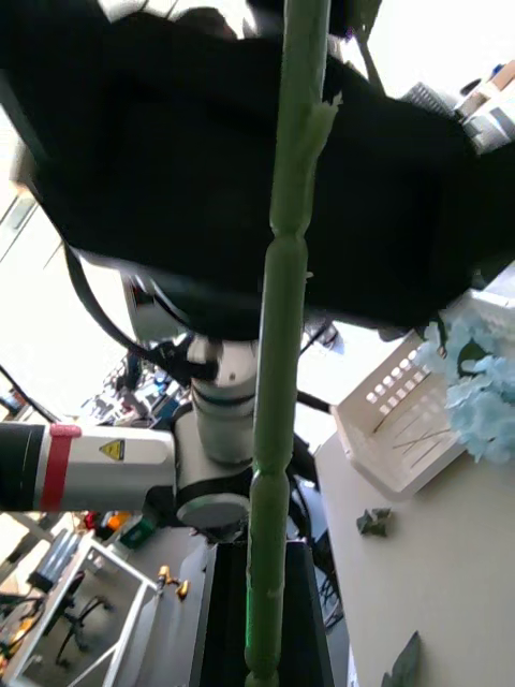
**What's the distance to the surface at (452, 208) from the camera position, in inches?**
4.2 in

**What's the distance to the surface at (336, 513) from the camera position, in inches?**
33.3 in

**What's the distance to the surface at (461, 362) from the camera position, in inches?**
25.7 in

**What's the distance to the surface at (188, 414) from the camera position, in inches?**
18.6 in

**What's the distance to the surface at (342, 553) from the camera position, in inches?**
29.4 in

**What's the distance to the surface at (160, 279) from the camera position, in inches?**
4.4 in

